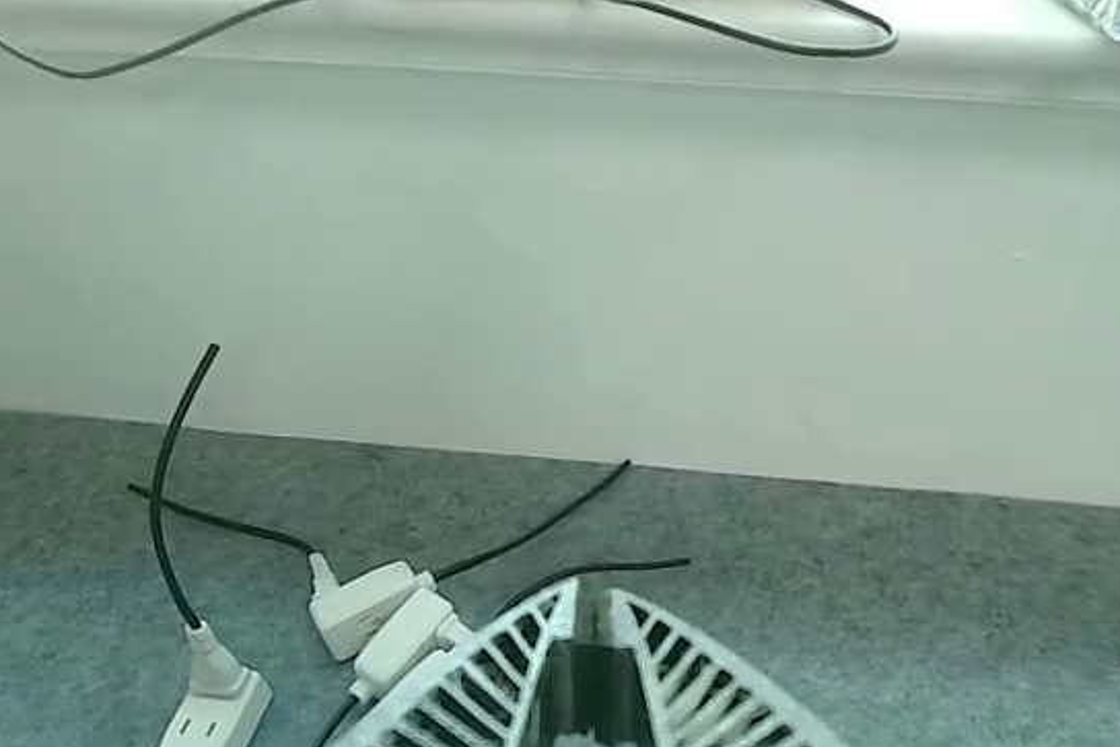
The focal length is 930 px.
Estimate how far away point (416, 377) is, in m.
0.503
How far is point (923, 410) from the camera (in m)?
0.474
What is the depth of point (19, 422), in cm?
55.9
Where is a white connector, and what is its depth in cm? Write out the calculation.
Location: (215, 721)
Edge pixels: (179, 706), (256, 727)
Span in the image = √((256 − 179)² + (727 − 706)²) = 80 px
True span ≈ 3.4 cm
Distance from the camera = focal length × true span ÷ span in the image = 930 × 3.4 ÷ 80 = 39.5 cm
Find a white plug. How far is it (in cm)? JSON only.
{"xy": [348, 612], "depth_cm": 43.2}
